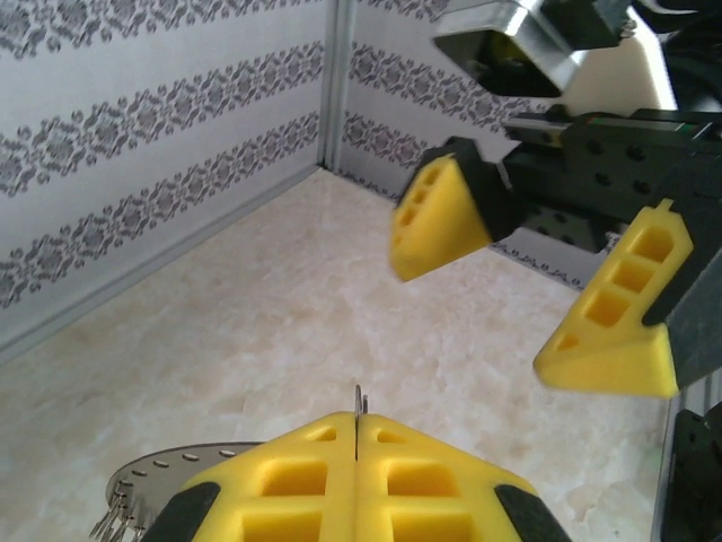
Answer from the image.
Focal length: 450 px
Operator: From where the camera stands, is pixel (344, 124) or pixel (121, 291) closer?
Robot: pixel (121, 291)
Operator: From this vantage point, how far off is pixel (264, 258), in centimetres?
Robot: 71.6
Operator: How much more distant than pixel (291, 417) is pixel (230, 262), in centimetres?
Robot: 17.8
